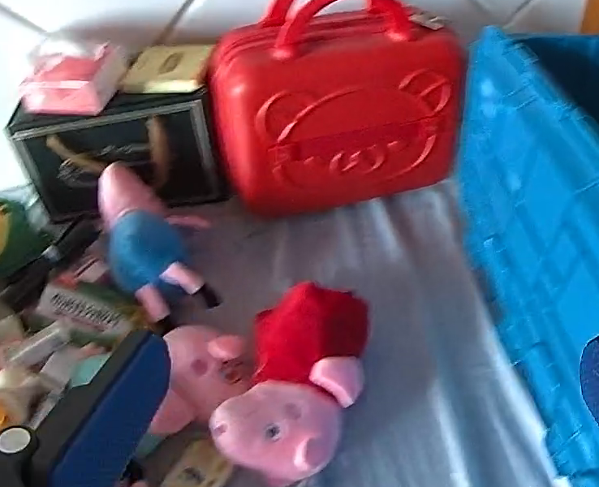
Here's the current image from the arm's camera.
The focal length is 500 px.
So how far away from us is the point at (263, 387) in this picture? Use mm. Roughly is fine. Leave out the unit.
435
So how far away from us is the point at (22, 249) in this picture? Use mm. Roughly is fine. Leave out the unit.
603
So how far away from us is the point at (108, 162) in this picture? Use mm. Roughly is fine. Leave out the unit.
620
